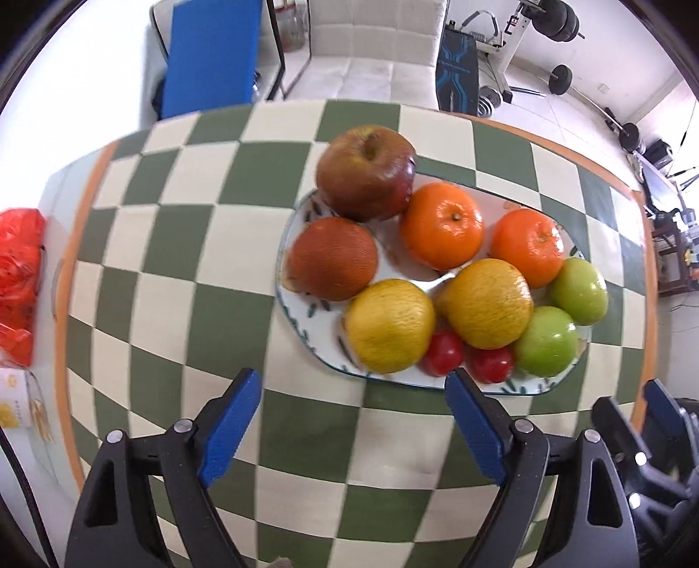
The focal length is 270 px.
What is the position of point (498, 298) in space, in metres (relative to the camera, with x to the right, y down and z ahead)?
(0.088, 0.001, 0.144)

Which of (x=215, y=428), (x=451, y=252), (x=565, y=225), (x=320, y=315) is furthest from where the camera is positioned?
(x=565, y=225)

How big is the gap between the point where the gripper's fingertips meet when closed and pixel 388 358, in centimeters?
2.9

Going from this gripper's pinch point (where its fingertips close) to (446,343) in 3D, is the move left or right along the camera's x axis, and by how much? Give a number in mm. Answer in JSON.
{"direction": "right", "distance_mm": 62}

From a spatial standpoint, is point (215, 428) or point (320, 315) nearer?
point (215, 428)

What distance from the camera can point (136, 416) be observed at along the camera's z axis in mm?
197

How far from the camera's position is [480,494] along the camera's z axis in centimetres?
18.7

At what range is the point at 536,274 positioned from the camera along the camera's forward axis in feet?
0.533

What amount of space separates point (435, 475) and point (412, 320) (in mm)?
158

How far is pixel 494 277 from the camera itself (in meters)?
0.146

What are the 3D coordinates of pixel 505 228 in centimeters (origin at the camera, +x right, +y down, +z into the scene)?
(11.4, -5.1, 17.1)

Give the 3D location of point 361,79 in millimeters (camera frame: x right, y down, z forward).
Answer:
(31, -632, 591)

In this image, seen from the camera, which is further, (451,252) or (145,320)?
(145,320)

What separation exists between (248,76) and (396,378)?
2.571ft

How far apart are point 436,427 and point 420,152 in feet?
0.817

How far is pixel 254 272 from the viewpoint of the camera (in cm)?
21.3

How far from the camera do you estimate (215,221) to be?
219 millimetres

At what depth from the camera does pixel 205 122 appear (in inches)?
9.25

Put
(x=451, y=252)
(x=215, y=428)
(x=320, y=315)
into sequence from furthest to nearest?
(x=320, y=315) → (x=451, y=252) → (x=215, y=428)

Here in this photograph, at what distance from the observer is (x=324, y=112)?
232 mm

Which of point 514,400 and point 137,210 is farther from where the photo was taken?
point 137,210

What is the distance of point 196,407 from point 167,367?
48 millimetres

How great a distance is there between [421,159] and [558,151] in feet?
0.700

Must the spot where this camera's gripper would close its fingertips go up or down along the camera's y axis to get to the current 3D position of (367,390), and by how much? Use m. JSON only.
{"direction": "down", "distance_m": 0.039}

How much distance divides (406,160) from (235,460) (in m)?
0.273

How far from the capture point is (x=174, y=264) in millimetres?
215

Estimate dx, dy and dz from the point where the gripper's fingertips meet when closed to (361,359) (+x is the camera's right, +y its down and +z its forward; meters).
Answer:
(0.006, 0.003, 0.028)
